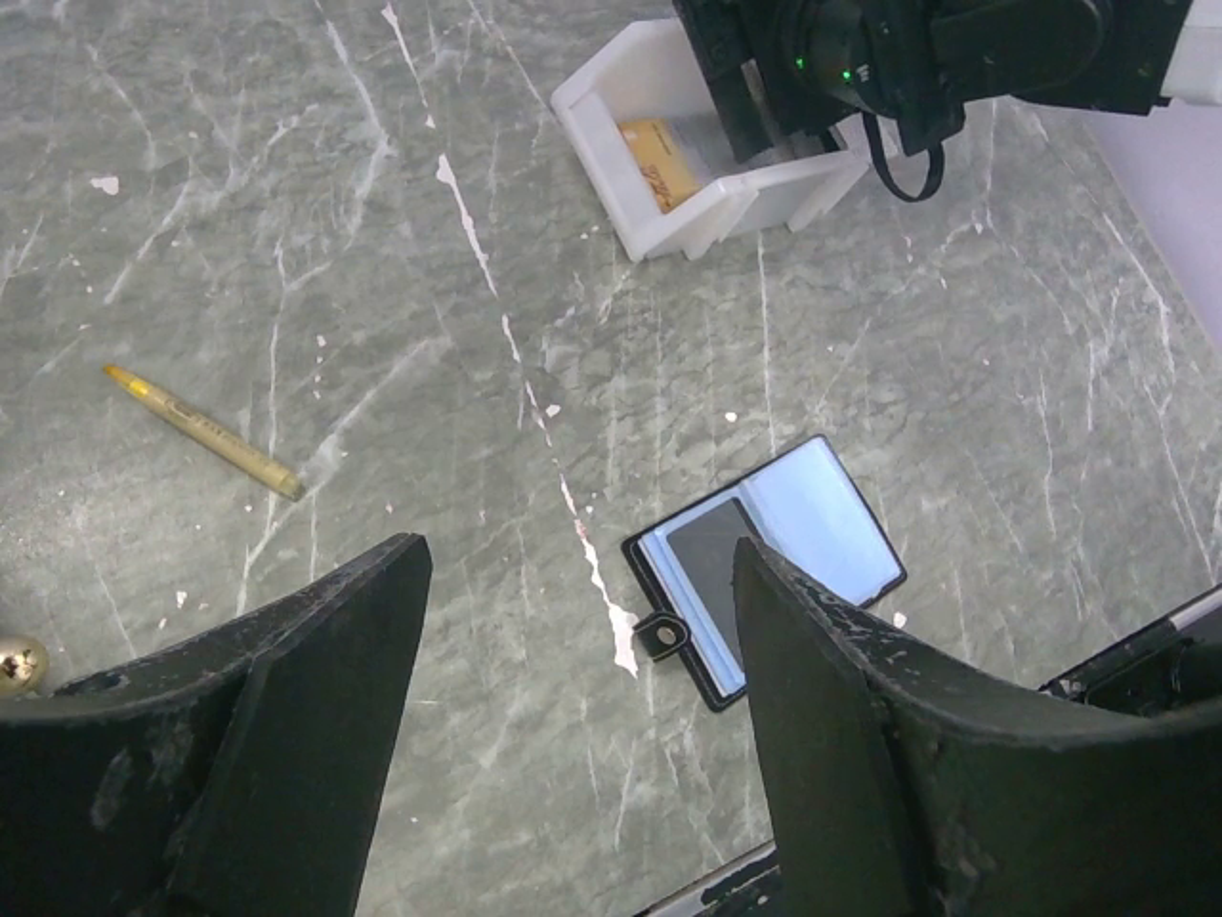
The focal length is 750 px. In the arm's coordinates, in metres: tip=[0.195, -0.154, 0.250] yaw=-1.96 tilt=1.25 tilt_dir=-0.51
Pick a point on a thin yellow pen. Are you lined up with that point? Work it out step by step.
Thin yellow pen: at (172, 409)
Where the gripper would land, going straight down: (454, 667)
Error right in the picture ~ -0.144 m
Error up in the picture ~ 0.114 m
Picture right, in the arm's axes = (cos(yaw), sin(yaw)) = (cos(-1.96), sin(-1.96)) = (-0.379, -0.925)
Picture up, in the arm's axes = (-sin(yaw), cos(yaw)) = (0.925, -0.379)
Move = error right * picture right + error up * picture up = -0.144 * (-0.379, -0.925) + 0.114 * (0.925, -0.379) = (0.160, 0.090) m
New position = tip + move = (0.195, -0.154) + (0.160, 0.090) = (0.355, -0.064) m
Distance to move = sqrt(0.160**2 + 0.090**2) = 0.184 m
Lined up (within 0.02 m)? 0.184 >= 0.02, so no
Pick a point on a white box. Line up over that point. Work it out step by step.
White box: at (646, 71)
Where the gripper would land, going straight down: (454, 667)
Error right in the picture ~ 0.078 m
Error up in the picture ~ 0.342 m
Picture right, in the arm's axes = (cos(yaw), sin(yaw)) = (cos(-1.96), sin(-1.96)) = (-0.379, -0.925)
Picture up, in the arm's axes = (-sin(yaw), cos(yaw)) = (0.925, -0.379)
Move = error right * picture right + error up * picture up = 0.078 * (-0.379, -0.925) + 0.342 * (0.925, -0.379) = (0.287, -0.202) m
New position = tip + move = (0.195, -0.154) + (0.287, -0.202) = (0.482, -0.356) m
Distance to move = sqrt(0.287**2 + (-0.202)**2) = 0.351 m
Lined up to begin with (within 0.02 m)? 0.351 >= 0.02, so no
